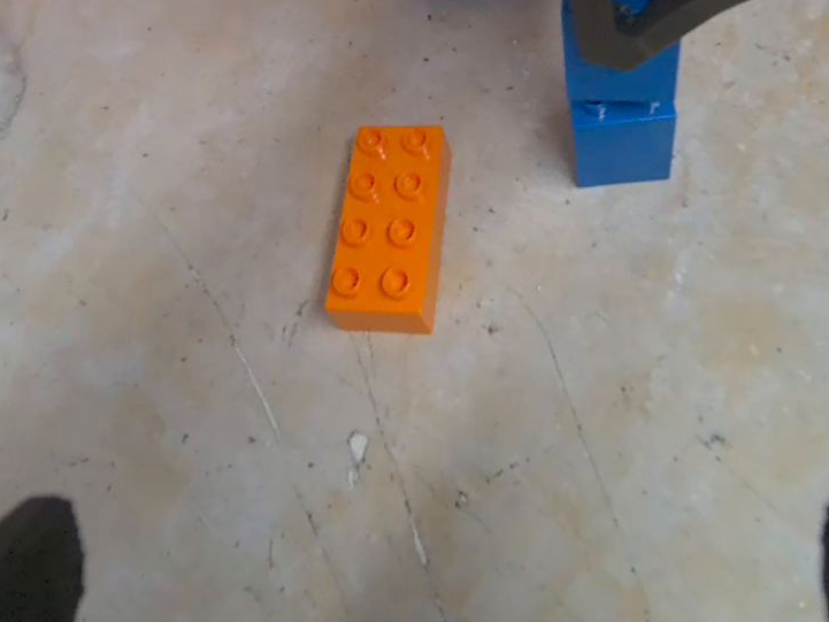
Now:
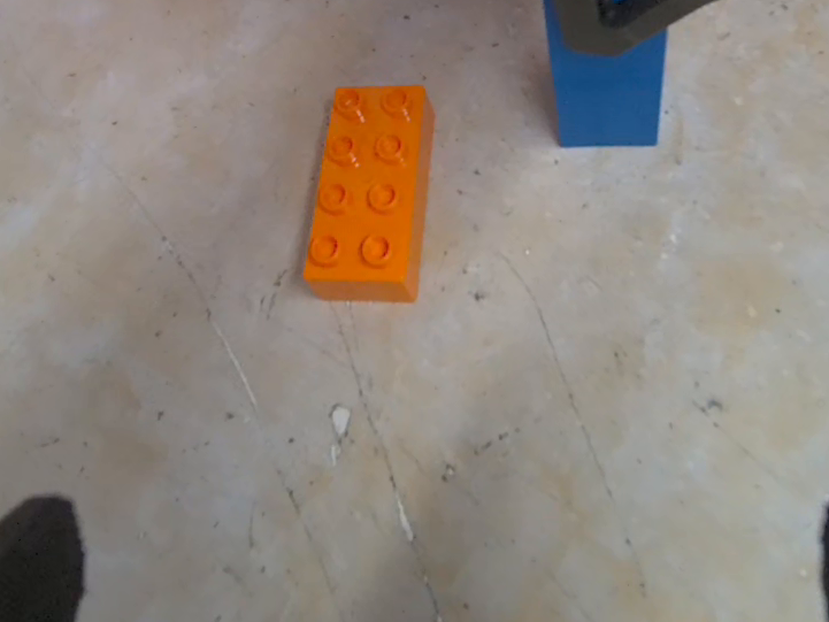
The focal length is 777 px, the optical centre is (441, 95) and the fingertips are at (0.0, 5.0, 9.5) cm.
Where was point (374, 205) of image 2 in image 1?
[393, 240]
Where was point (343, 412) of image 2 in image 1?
[360, 438]
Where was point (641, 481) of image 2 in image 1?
[646, 511]
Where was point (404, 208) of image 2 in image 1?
[422, 243]
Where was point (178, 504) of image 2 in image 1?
[201, 524]
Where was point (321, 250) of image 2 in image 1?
[342, 281]
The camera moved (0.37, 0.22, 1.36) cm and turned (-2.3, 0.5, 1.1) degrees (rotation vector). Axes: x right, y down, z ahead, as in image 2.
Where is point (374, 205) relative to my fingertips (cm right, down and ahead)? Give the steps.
In image 1: (393, 240)
Lens distortion: small
With the camera's turn undone = (393, 240) rotated by (2.3, -0.5, -1.1) degrees = (389, 209)
Shift in x = 389 - 374 = 15 px
Pixels from centre = 389 - 441 = -52 px
Depth = (focal length * move right - pixels from centre * move ahead) / shift = (777 * 0.37 - (-52) * 1.36) / 15 = (287.49 - (-70.72)) / 15 = 358.21 / 15 = 23.9 cm
Right of the camera ≈ -2.1 cm
Down from the camera ≈ 3.2 cm
From the fingertips = (right, down, depth) - fingertips = (-2.1, 3.2, 23.9) - (0.0, 5.0, 9.5) = (-2.1, -1.8, 14.4) cm
Between the fingers? no
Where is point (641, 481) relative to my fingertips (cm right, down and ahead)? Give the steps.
In image 1: (646, 511)
Lens distortion: small, but non-square pixels can throw off triangulation
Depth by eye ≈ 20.8 cm
Right of the camera ≈ 5.3 cm
Down from the camera ≈ 9.7 cm
From the fingertips = (right, down, depth) - fingertips = (5.3, 9.7, 20.8) - (0.0, 5.0, 9.5) = (5.3, 4.7, 11.3) cm
Between the fingers? no
